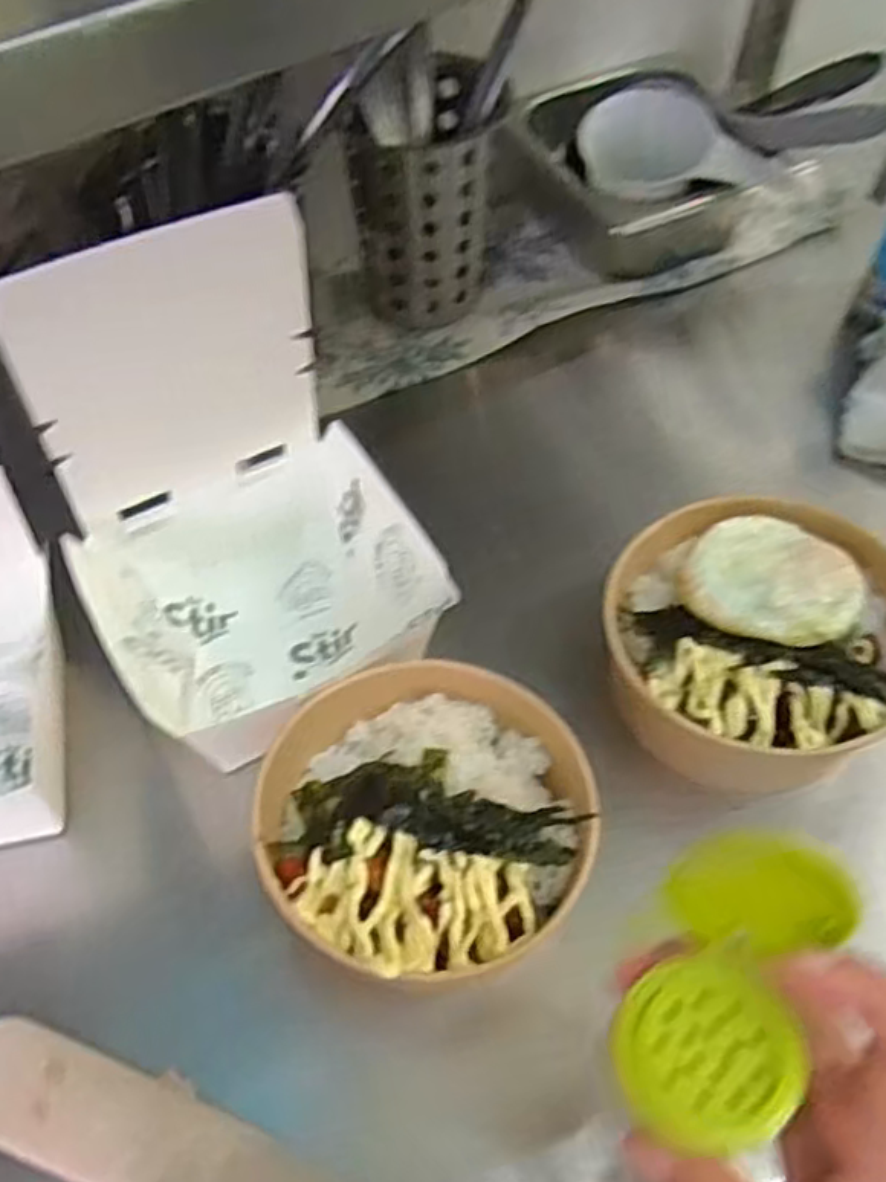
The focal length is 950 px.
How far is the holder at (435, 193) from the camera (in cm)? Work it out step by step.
Edges: (442, 52), (405, 331)
True size ≈ 17.7 cm
Size in pixels = √((442 − 405)² + (331 − 52)²) = 281 px
Distance = focal length × true size ÷ size in pixels = 950 × 17.7 ÷ 281 = 59.8 cm
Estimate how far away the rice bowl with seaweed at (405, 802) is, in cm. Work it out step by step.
Edges: (253, 822), (599, 822)
True size ≈ 15.4 cm
Size in pixels = 599 − 253 = 346 px
Distance = focal length × true size ÷ size in pixels = 950 × 15.4 ÷ 346 = 42.3 cm
